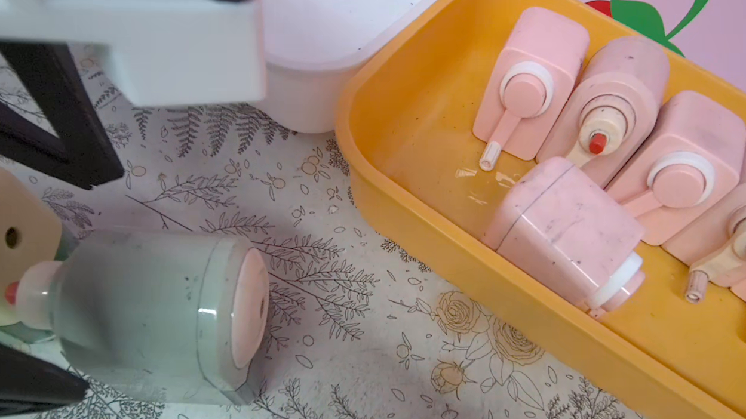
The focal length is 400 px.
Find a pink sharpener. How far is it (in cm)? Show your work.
Position in the image: (563, 232)
Edge pixels: (509, 191), (642, 282)
Span in the image = √((642 − 509)² + (282 − 191)²) = 161 px
Physical span ≈ 7.8 cm
Distance from the camera = focal length × physical span / span in the image = 400 × 7.8 / 161 = 19.4 cm
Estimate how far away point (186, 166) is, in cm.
27.2
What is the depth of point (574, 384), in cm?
25.0
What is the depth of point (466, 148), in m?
0.322
